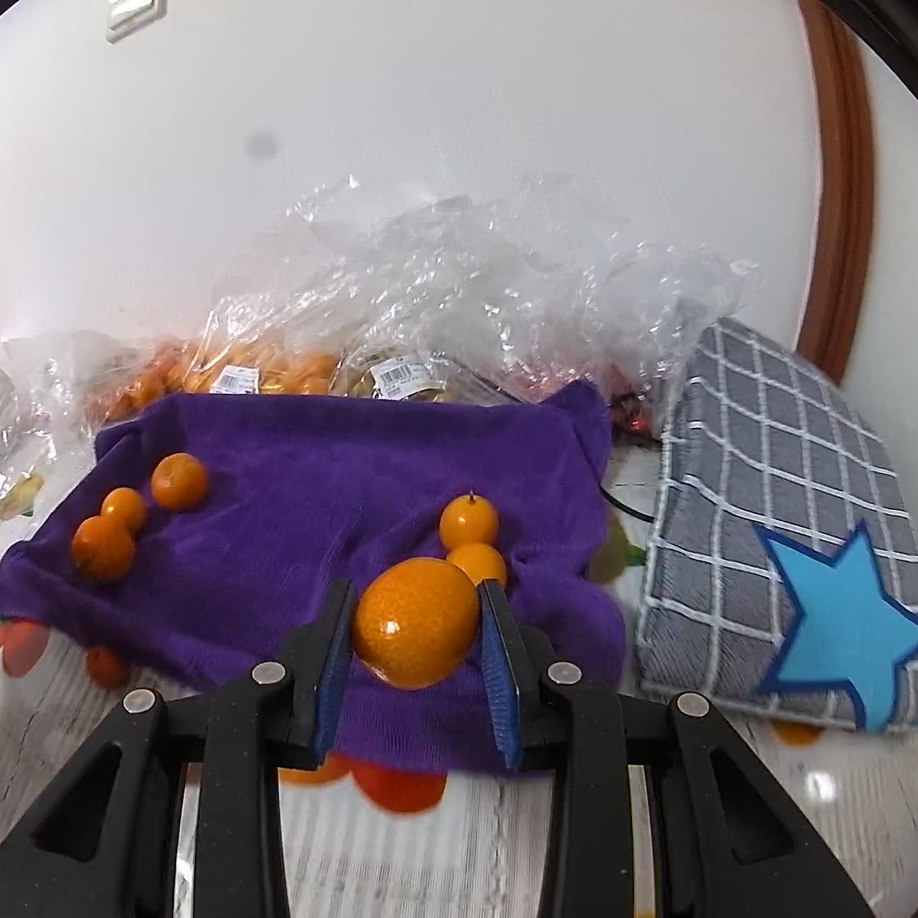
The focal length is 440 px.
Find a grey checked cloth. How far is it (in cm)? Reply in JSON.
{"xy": [762, 441], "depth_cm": 23.4}
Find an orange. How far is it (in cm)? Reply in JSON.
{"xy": [416, 616], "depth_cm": 9.9}
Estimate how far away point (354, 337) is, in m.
0.37
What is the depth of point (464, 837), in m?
0.12
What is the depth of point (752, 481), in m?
0.22
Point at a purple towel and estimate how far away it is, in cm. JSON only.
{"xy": [323, 489], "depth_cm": 28.4}
